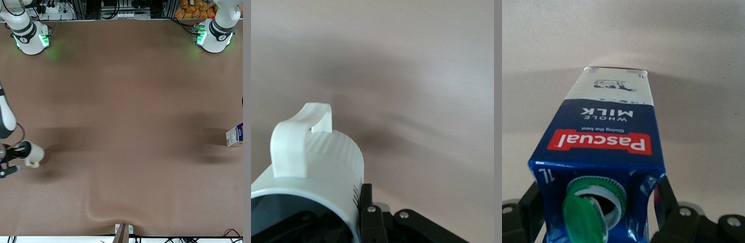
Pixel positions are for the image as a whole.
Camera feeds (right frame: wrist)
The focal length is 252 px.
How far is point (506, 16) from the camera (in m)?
0.28
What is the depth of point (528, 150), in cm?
34.6
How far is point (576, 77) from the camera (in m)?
0.30
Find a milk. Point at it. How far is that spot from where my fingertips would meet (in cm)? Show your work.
Where the fingertips would meet: at (602, 194), depth ≈ 16.4 cm
Milk: at (604, 129), depth ≈ 15.7 cm
Forward = object depth - fingertip depth = 15.7 - 16.4 = -0.7 cm
Right of the fingertips ≈ 0.2 cm
Down from the fingertips ≈ -4.4 cm
Straight-line distance = √(forward² + right² + down²) = √((-0.7)² + 0.2² + (-4.4)²) = 4.5 cm
